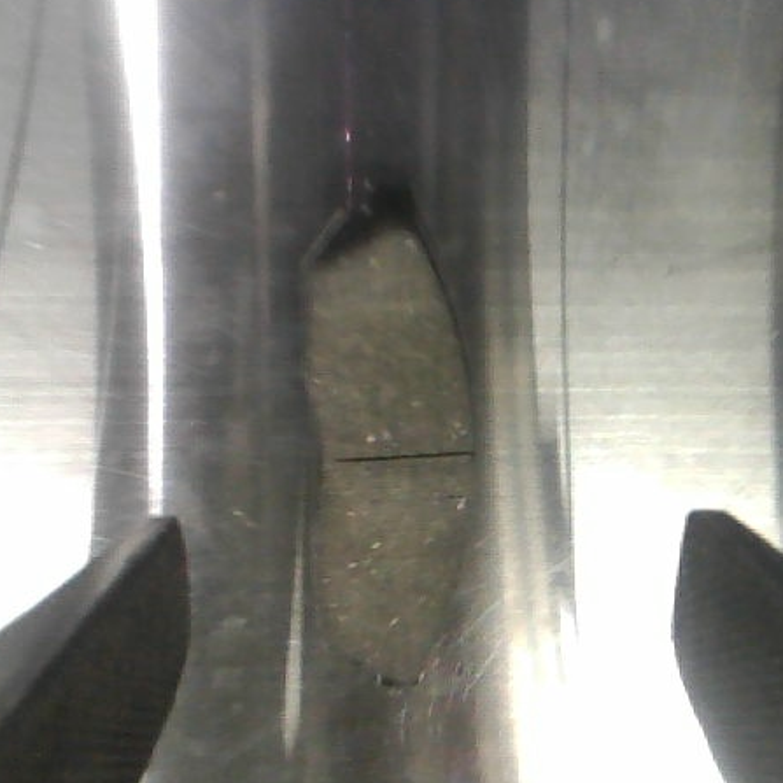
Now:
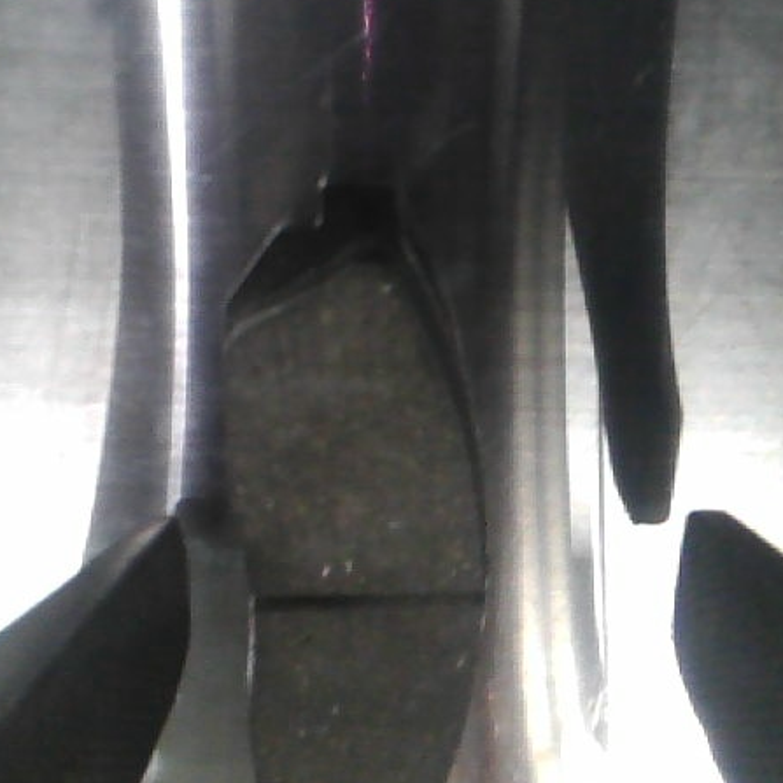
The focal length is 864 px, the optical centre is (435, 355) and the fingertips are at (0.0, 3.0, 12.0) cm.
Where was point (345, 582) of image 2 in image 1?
[383, 447]
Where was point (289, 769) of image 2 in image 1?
[342, 596]
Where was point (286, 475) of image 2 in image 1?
[346, 371]
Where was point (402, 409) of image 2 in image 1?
[420, 322]
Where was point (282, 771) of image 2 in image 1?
[337, 598]
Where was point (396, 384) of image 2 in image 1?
[417, 305]
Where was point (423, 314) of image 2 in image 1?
[431, 262]
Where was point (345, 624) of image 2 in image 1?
[384, 478]
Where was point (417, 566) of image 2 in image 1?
[431, 433]
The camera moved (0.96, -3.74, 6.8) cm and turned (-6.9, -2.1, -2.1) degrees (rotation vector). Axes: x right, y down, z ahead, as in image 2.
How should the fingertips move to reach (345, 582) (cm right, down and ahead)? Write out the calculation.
Match in image 1: (383, 447)
Lens distortion: small
With the camera's turn undone = (383, 447) rotated by (6.9, 2.1, 2.1) degrees = (414, 341)
Parallax in y = 341 - 582 = -241 px
Pixels from centre = 341 - 355 = -14 px
Depth = (focal length · move down - pixels from centre · move ahead) / parallax = (864 · (-3.74) - (-14) · 6.8) / (-241) = (-3231.36 - (-95.2)) / (-241) = -3136.16 / (-241) = 13.0 cm
Right of the camera = (x - centre x) · depth / focal length = (345 - 435) · 13.0 / 864 = -1.4 cm
Down from the camera = (y - centre y) · depth / focal length = (582 - 355) · 13.0 / 864 = 3.4 cm
Offset = (right, down, depth) - fingertips = (-1.4, 3.4, 13.0) - (0.0, 3.0, 12.0) = (-1.4, 0.4, 1.0) cm
Would closing now pinch that exact spot? maybe
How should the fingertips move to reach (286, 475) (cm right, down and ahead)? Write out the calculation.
Match in image 1: (346, 371)
Lens distortion: small
With the camera's turn undone = (346, 371) rotated by (6.9, 2.1, 2.1) degrees = (379, 264)
Parallax in y = 264 - 475 = -211 px
Pixels from centre = 264 - 355 = -91 px
Depth = (focal length · move down - pixels from centre · move ahead) / parallax = (864 · (-3.74) - (-91) · 6.8) / (-211) = (-3231.36 - (-618.8)) / (-211) = -2612.56 / (-211) = 12.4 cm
Right of the camera = (x - centre x) · depth / focal length = (286 - 435) · 12.4 / 864 = -2.1 cm
Down from the camera = (y - centre y) · depth / focal length = (475 - 355) · 12.4 / 864 = 1.7 cm
Offset = (right, down, depth) - fingertips = (-2.1, 1.7, 12.4) - (0.0, 3.0, 12.0) = (-2.1, -1.3, 0.4) cm
Would closing now pinch that exact spot? maybe
